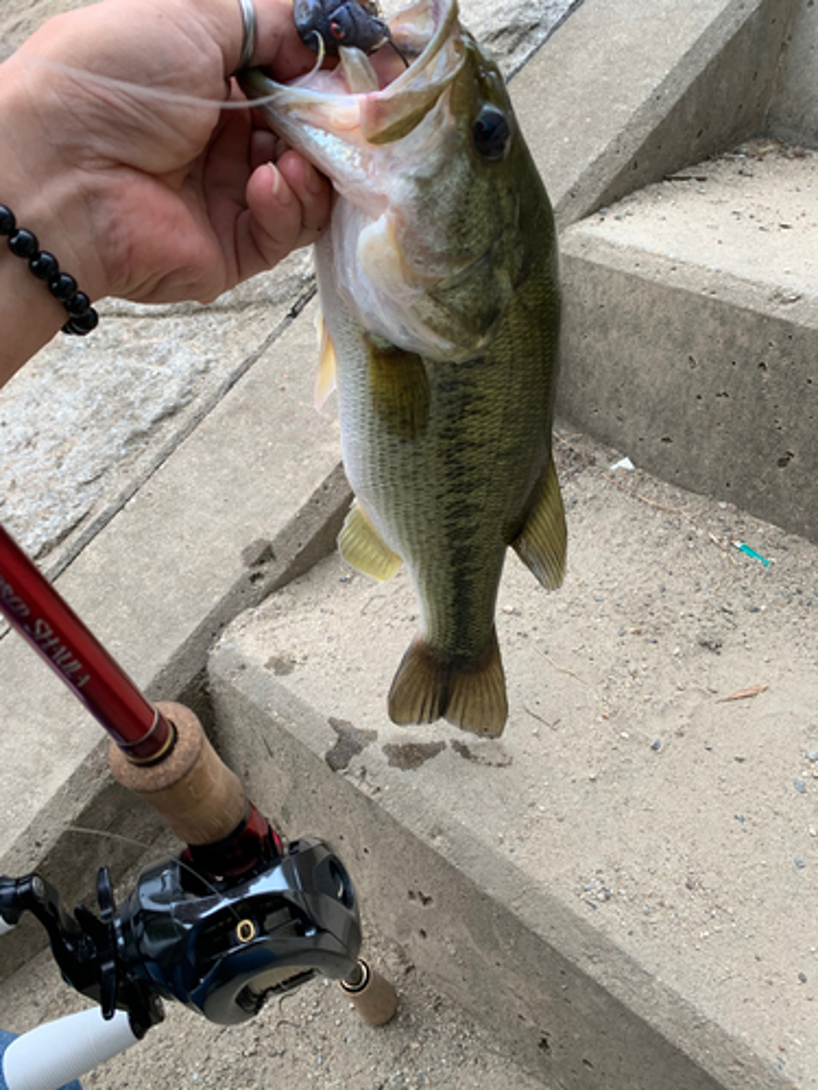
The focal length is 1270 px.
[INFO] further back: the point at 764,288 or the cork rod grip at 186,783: The point at 764,288.
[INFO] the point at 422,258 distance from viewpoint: 37cm.
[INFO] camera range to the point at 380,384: 40cm.
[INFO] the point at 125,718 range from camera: 39cm.
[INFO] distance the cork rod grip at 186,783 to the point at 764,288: 35cm.
